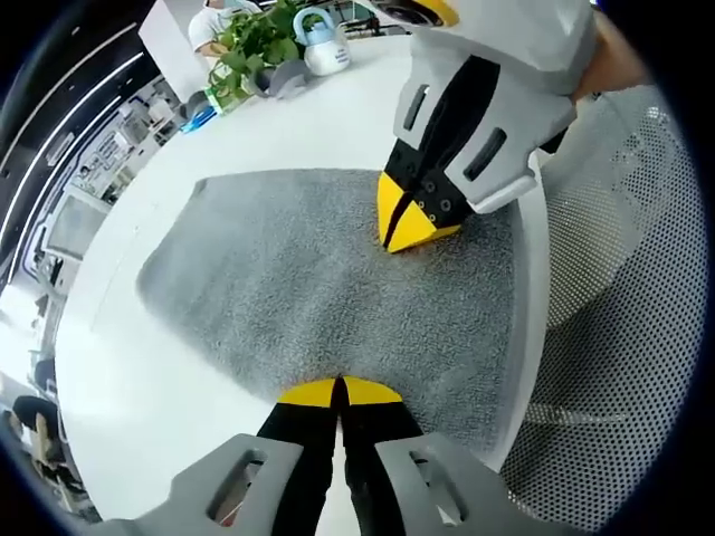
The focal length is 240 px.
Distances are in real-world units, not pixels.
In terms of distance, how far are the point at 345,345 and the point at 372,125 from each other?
0.256 metres

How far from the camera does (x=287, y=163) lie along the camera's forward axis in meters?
0.249

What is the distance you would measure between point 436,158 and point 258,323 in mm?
143

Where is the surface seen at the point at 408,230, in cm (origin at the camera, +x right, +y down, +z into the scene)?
(3.3, -2.2, 12.6)

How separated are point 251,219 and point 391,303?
0.465 feet

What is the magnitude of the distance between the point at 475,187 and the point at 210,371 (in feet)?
0.668

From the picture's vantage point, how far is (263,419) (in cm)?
12.4

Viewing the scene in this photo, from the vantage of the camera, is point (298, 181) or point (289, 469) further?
point (298, 181)

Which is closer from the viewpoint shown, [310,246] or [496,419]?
[496,419]

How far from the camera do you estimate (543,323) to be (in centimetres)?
11.0

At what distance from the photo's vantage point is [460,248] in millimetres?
137

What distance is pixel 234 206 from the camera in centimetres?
21.4

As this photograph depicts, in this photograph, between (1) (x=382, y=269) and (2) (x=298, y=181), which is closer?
(1) (x=382, y=269)

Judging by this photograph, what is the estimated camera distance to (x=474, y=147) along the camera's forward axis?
0.076 metres

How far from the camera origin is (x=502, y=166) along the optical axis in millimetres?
69

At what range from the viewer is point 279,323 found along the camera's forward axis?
0.141 m

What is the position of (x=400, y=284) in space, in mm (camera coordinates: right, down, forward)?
(31, 8, 137)
